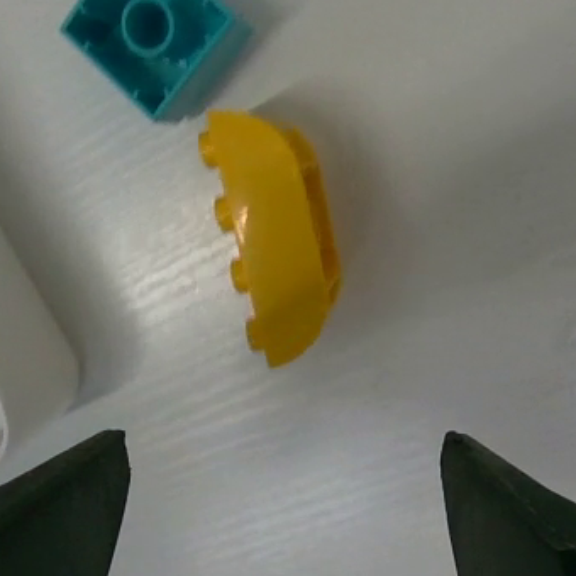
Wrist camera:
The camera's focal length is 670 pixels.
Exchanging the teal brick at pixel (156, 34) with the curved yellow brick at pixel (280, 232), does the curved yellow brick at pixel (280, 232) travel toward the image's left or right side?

Left.

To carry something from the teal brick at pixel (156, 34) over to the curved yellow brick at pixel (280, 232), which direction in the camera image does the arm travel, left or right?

Right.

